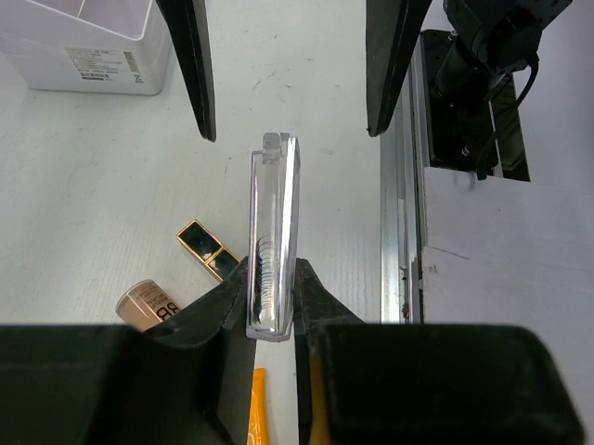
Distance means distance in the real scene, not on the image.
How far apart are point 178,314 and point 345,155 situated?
32.1 centimetres

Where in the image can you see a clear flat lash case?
[272,222]

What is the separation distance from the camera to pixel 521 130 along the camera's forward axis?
41.5 cm

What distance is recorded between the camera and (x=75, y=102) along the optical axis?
1.273 ft

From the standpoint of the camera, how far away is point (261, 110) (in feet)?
1.310

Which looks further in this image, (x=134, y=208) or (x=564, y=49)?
(x=564, y=49)

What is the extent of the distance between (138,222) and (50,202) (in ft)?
0.285

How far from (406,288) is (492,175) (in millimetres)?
166

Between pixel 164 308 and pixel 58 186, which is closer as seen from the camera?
pixel 164 308

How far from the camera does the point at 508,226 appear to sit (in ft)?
1.176

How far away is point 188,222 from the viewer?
340mm

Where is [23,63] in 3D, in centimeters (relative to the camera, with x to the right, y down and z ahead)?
(-26.5, -16.1, 35.8)

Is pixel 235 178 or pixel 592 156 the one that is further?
pixel 592 156

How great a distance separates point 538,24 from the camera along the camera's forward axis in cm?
30.0

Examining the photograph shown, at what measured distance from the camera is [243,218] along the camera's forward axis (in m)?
0.345

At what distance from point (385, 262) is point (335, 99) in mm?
196

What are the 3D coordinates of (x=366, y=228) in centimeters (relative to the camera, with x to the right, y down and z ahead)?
(7.3, 0.3, 34.9)

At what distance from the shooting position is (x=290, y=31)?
45.4 centimetres
